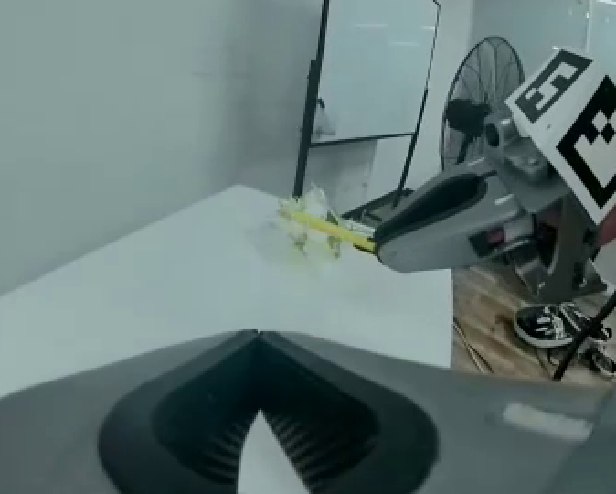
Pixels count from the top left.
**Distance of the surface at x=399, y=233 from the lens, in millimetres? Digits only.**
197

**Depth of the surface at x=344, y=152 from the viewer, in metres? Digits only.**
1.732

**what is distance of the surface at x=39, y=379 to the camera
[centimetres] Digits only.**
22.6

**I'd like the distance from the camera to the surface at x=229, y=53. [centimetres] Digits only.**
86.3

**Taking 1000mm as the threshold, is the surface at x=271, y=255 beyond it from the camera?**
No

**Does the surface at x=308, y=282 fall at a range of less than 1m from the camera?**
Yes

